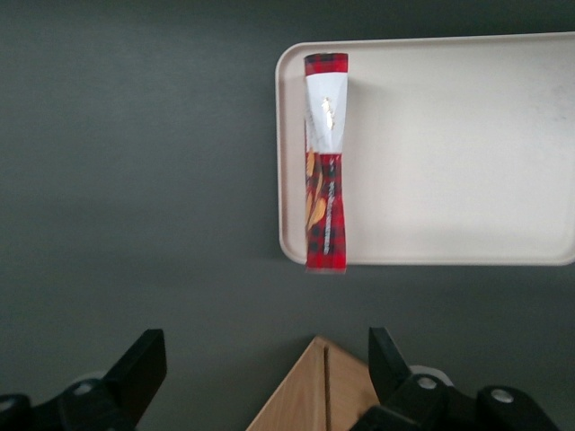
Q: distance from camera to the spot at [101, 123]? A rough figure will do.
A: Measured from the camera, the spot at [101, 123] is 44 cm away.
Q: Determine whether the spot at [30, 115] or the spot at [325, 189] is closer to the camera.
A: For the spot at [30, 115] versus the spot at [325, 189], closer to the camera is the spot at [325, 189].
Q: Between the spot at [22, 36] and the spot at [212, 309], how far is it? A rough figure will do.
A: In the real scene, the spot at [212, 309] and the spot at [22, 36] are separated by 42 cm, point to point.
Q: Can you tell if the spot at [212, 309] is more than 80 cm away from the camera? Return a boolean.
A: false
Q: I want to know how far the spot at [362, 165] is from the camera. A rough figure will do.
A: The distance from the camera to the spot at [362, 165] is 42 cm.
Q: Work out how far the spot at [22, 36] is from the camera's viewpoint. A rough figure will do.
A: The distance between the camera and the spot at [22, 36] comes out to 43 cm.
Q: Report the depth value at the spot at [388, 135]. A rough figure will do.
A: The depth of the spot at [388, 135] is 41 cm.
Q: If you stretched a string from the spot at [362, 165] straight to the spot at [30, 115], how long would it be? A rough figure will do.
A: Measured in 3D, the distance from the spot at [362, 165] to the spot at [30, 115] is 43 cm.
